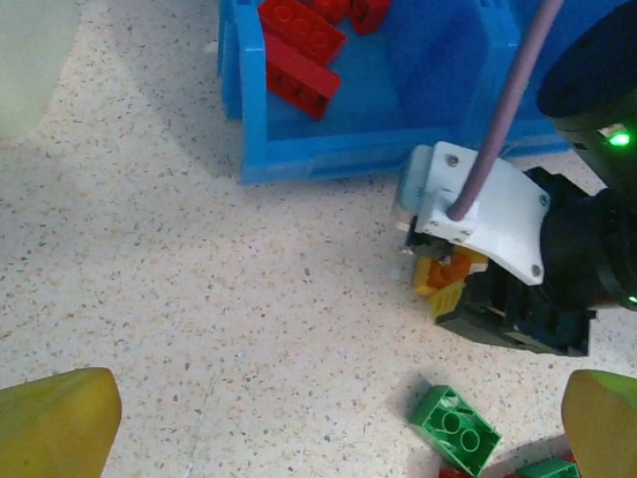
Of the spot at column 208, row 410 and the spot at column 115, row 13, the one sitting further away is the spot at column 115, row 13.
Of the spot at column 323, row 50 and the blue tray at column 309, row 161, the one sitting further away is the spot at column 323, row 50.
Of the spot at column 597, row 422 and the spot at column 0, row 66, the one sitting further away is the spot at column 0, row 66.
Of the spot at column 334, row 35 and the spot at column 79, row 410, the one sitting further away is the spot at column 334, row 35.
